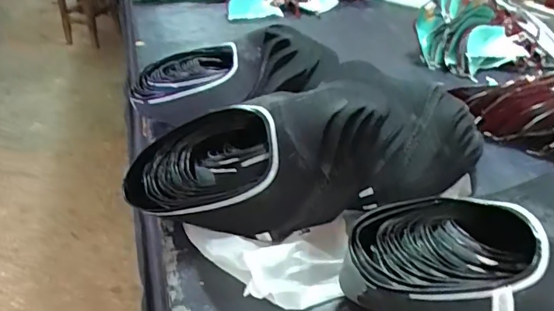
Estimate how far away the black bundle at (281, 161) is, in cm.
54.4
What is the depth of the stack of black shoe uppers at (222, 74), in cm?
73.9
